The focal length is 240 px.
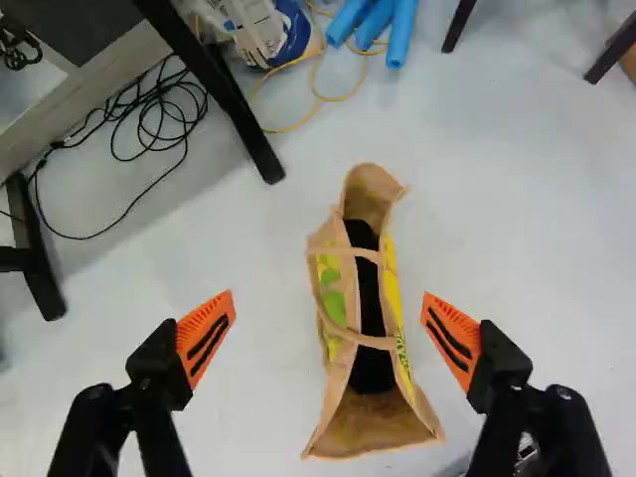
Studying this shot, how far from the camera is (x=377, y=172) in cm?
41.2

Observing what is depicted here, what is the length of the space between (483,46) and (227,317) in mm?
1020

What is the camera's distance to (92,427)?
8.7 cm

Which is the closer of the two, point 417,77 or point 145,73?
point 417,77

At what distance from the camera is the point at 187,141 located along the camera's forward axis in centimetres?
79.7

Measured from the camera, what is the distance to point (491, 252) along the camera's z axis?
655 millimetres

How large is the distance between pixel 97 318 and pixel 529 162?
142.3cm

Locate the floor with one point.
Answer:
(517,199)

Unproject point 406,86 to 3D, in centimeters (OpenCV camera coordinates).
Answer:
(24.4, -49.6, 72.4)

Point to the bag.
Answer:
(374, 437)

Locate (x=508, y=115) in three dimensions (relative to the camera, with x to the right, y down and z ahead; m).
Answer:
(0.528, -0.387, 0.682)

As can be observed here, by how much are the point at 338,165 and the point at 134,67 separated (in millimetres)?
808

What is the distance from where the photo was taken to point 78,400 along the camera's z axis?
0.311ft

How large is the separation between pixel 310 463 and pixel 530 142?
3.582ft

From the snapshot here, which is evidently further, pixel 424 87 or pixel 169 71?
pixel 169 71

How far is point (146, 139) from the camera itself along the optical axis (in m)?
0.820

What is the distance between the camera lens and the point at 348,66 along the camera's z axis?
2.468ft

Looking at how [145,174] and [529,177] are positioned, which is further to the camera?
[145,174]

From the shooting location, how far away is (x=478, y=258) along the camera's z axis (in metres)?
0.657
